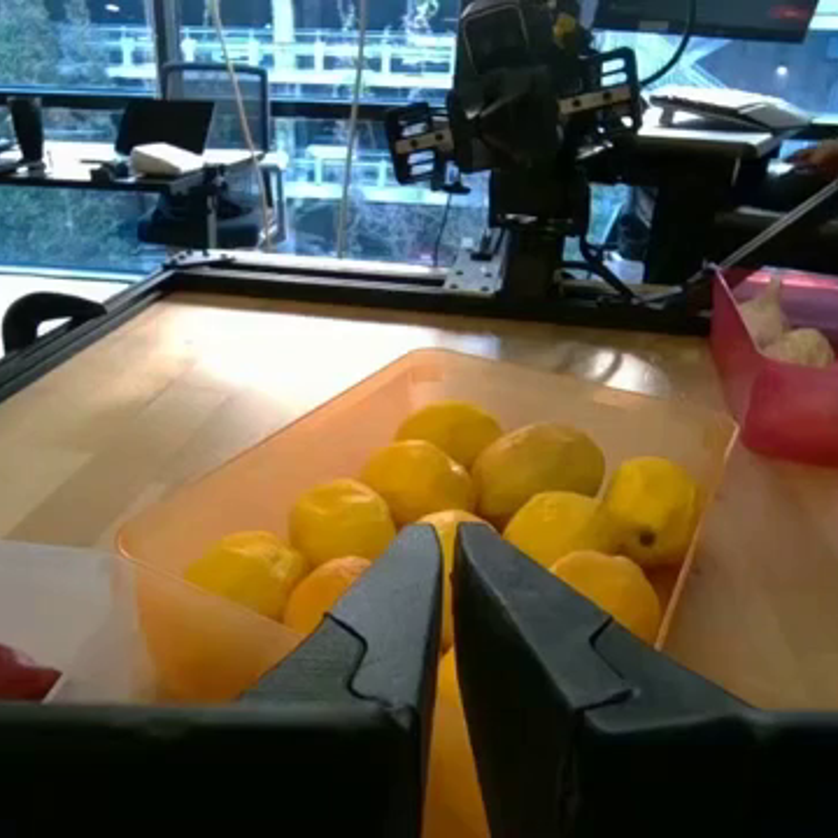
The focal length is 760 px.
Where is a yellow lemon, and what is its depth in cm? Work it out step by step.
Location: (247, 569)
Endpoints: (211, 547), (292, 588)
Apparent size = √((292 − 211)² + (588 − 547)²) = 91 px
True size ≈ 3.5 cm
Depth = focal length × true size / apparent size = 760 × 3.5 / 91 = 29.2 cm
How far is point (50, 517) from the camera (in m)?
0.397
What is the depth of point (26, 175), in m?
2.020
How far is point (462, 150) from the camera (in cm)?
54.4
